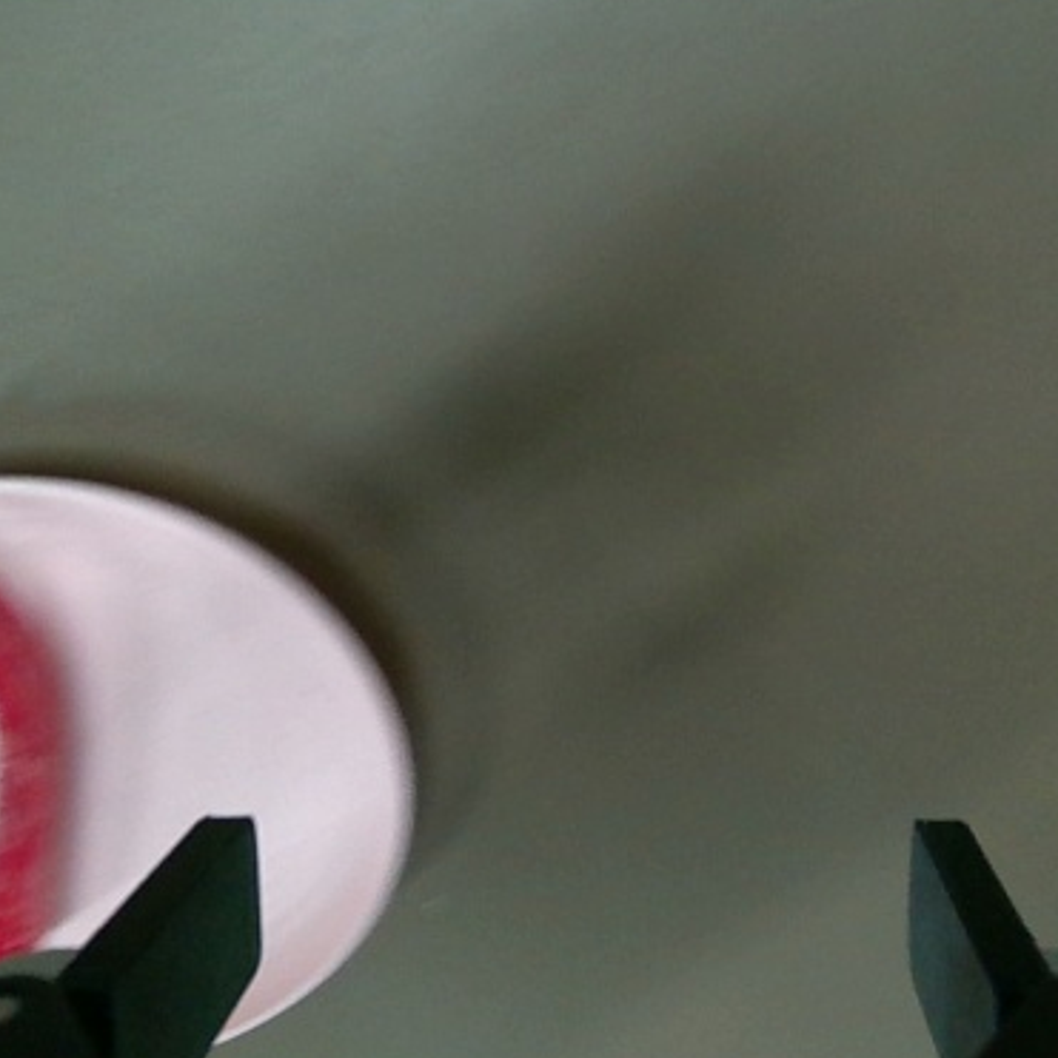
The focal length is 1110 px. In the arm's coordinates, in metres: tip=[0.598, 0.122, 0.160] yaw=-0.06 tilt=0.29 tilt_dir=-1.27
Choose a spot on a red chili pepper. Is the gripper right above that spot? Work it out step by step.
Red chili pepper: at (1, 919)
Where the gripper would land: (559, 441)
Error right in the picture ≈ -0.170 m
Error up in the picture ≈ -0.127 m
Picture right, in the arm's axes = (cos(yaw), sin(yaw)) = (cos(-0.06), sin(-0.06)) = (0.998, -0.060)
Picture up, in the arm's axes = (-sin(yaw), cos(yaw)) = (0.060, 0.998)
Move = error right × picture right + error up × picture up = -0.170 × (0.998, -0.060) + (-0.127) × (0.060, 0.998) = (-0.177, -0.117) m
New position = tip + move = (0.598, 0.122) + (-0.177, -0.117) = (0.421, 0.005) m
Length of the move = √((-0.177)² + (-0.117)²) = 0.212 m
Lined up (within 0.02 m)? 0.212 ≥ 0.02, so no
